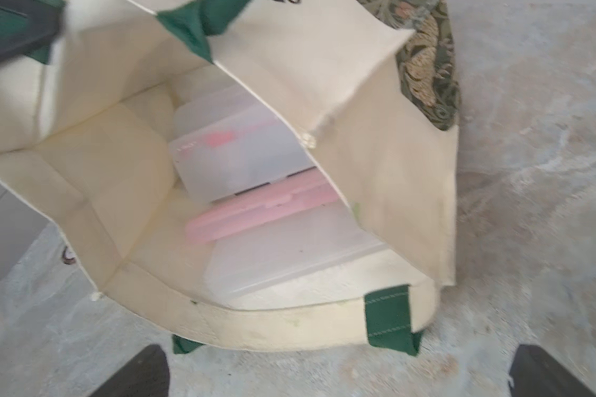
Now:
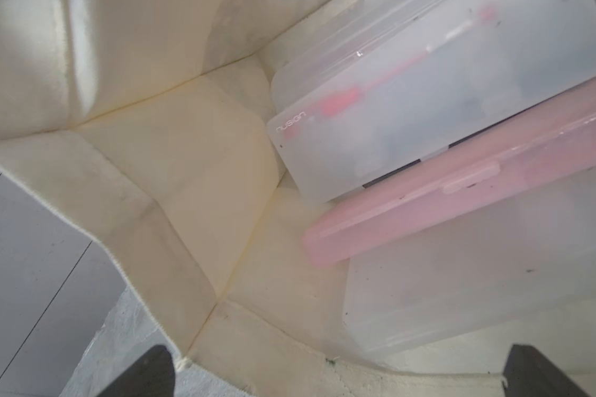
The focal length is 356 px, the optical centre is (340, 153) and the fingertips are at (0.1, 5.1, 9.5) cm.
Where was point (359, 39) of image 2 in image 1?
[241, 98]
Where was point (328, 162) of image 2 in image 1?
[211, 176]
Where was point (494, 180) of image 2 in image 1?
[290, 203]
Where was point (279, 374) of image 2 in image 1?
[158, 306]
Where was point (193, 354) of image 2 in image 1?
[105, 290]
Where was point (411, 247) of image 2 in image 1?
[249, 236]
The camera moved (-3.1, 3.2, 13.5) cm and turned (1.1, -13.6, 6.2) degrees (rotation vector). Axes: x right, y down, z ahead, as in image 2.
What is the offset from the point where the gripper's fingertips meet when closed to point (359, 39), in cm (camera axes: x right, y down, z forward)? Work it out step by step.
Same point in image 1: (241, 98)
Lens distortion: small
Without the rotation = (241, 98) rotated by (-1.1, 13.6, -6.2) degrees = (323, 113)
Shift in y = 113 - 39 = 74 px
Pixels from centre = 113 - 153 = -40 px
Depth = (focal length × move down - pixels from centre × move ahead) / shift = (356 × 3.2 - (-40) × 13.5) / 74 = (1139.2 - (-540)) / 74 = 1679.2 / 74 = 22.7 cm
Right of the camera ≈ 1.2 cm
Down from the camera ≈ -6.8 cm
Offset = (right, down, depth) - fingertips = (1.2, -6.8, 22.7) - (0.1, 5.1, 9.5) = (1.1, -11.9, 13.2) cm
Between the fingers? no
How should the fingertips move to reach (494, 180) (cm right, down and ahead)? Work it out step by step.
Same point in image 1: (290, 203)
Lens distortion: small
Without the rotation = (290, 203) rotated by (-1.1, 13.6, -6.2) degrees = (381, 210)
Shift in x = 381 - 494 = -113 px
Pixels from centre = 381 - 340 = 41 px
Depth = (focal length × move right - pixels from centre × move ahead) / shift = (356 × (-3.1) - 41 × 13.5) / (-113) = (-1103.6 - 553.5) / (-113) = -1657.1 / (-113) = 14.7 cm
Right of the camera = (x - centre x) × depth / focal length = (494 - 340) × 14.7 / 356 = 6.4 cm
Down from the camera = (y - centre y) × depth / focal length = (180 - 153) × 14.7 / 356 = 1.1 cm
Offset = (right, down, depth) - fingertips = (6.4, 1.1, 14.7) - (0.1, 5.1, 9.5) = (6.3, -4.0, 5.2) cm
Between the fingers? no
